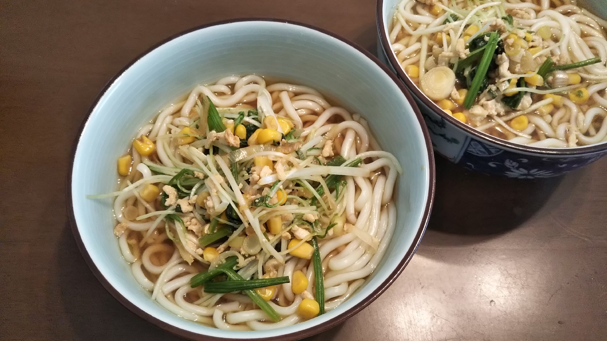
Query: Distance of the green leafy vegetable at (243, 284) from the lens? Report lengths in inches. Answer in a sentence.
Result: The distance from the camera to the green leafy vegetable at (243, 284) is 8.2 in.
Query: In this picture, how far from the camera is the surface at (21, 236)? Report lengths in inches. Answer in a sentence.
Result: The surface at (21, 236) appears at a camera distance of 10.0 in.
Query: Camera distance of the surface at (55, 160)? Report lengths in inches. Answer in a sentence.
Result: The surface at (55, 160) has a depth from the camera of 10.9 in.
Query: what depth is the surface at (71, 63) at
Report lengths in inches. Answer in a sentence.
Result: The surface at (71, 63) lies at roughly 12.1 in from the camera.
Query: The surface at (71, 63) to the green leafy vegetable at (243, 284), how far? Report lengths in inches. Answer in a sentence.
Result: The real-world distance between the surface at (71, 63) and the green leafy vegetable at (243, 284) is approximately 8.4 in.
Query: How far into the scene is the surface at (67, 260), counting from the camera? Report lengths in inches. Answer in a sentence.
Result: Seen from the camera, the surface at (67, 260) lies at a depth of 9.8 in.
Query: In the actual world, the surface at (21, 236) is how far from the surface at (55, 160)? Report lengths in inches. Answer in a sentence.
Result: The vector from the surface at (21, 236) to the surface at (55, 160) has a length of 2.0 in.
